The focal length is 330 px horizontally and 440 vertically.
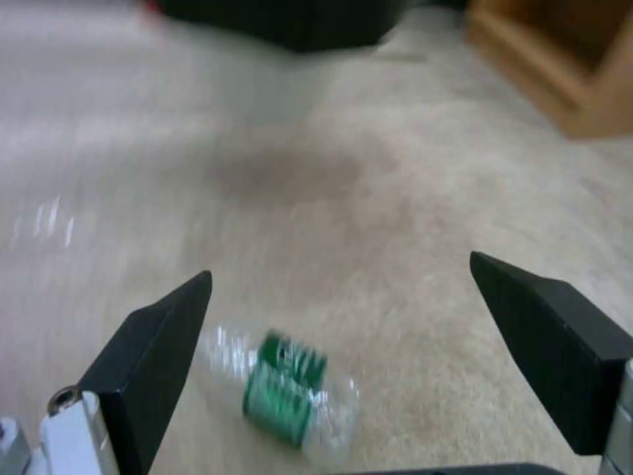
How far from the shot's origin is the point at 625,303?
447mm

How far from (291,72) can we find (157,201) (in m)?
0.346

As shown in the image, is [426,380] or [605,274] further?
[605,274]

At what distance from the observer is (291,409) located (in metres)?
0.242

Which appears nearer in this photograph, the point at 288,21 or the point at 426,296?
the point at 288,21

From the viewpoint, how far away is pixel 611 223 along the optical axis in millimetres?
548

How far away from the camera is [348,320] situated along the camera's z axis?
0.353 m

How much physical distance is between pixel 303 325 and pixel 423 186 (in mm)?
280

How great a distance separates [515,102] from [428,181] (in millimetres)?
400

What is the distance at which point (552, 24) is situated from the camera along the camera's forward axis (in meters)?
0.934

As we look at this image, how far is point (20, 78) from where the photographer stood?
475 mm

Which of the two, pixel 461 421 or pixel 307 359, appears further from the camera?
pixel 461 421

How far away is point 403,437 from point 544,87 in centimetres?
76.3

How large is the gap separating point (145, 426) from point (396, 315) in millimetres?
320

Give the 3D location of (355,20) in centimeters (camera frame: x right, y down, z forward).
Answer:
(2.9, -11.7, 23.6)

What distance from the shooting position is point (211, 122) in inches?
19.69

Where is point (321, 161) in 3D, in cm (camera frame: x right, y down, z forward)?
(0.8, -8.2, 49.7)

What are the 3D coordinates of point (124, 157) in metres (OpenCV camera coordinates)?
(-0.253, -0.075, 0.425)

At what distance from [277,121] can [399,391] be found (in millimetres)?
365

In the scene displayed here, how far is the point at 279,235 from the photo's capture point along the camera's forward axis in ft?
1.317

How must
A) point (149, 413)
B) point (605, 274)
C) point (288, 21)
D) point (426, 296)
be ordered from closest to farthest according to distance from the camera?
point (149, 413) → point (288, 21) → point (426, 296) → point (605, 274)

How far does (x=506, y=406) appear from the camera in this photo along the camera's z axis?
330 mm

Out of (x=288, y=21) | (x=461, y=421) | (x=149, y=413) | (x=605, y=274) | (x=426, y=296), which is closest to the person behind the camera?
(x=149, y=413)
